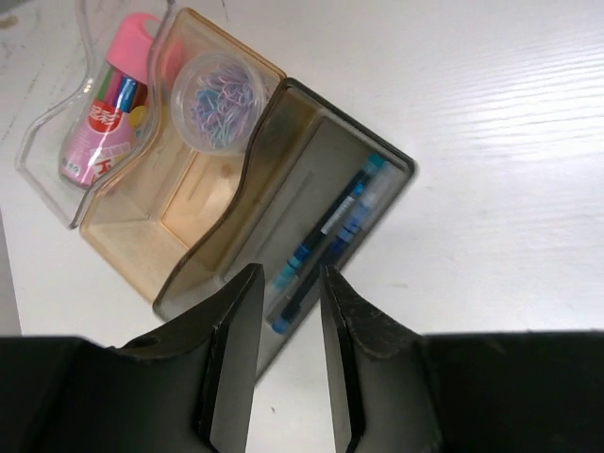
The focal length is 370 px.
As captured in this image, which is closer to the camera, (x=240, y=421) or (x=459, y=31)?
(x=240, y=421)

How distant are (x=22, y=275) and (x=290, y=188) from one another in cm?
32.3

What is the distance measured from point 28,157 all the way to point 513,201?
336 mm

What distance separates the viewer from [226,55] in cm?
19.9

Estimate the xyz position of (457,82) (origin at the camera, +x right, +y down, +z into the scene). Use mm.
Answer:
(90, -88, 215)

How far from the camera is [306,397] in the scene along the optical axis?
0.901 feet

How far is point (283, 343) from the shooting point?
0.275 meters

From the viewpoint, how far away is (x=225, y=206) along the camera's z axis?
0.279 meters

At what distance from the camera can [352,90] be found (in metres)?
0.238

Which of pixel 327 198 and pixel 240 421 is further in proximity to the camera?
pixel 327 198

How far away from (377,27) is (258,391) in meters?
0.273

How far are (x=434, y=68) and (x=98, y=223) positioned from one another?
241mm

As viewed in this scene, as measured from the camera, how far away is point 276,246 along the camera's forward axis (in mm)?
266

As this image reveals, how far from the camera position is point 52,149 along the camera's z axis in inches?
10.78

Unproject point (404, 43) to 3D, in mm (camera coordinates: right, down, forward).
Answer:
(61, -114, 223)

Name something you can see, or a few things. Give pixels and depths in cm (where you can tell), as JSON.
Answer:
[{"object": "clear box", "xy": [226, 202]}, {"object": "pink-topped bottle", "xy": [104, 122], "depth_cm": 25.8}, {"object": "bluish pen", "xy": [350, 226], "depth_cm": 23.8}]

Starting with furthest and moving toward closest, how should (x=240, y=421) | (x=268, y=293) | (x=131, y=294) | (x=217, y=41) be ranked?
1. (x=131, y=294)
2. (x=268, y=293)
3. (x=217, y=41)
4. (x=240, y=421)

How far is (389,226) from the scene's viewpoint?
9.39 inches
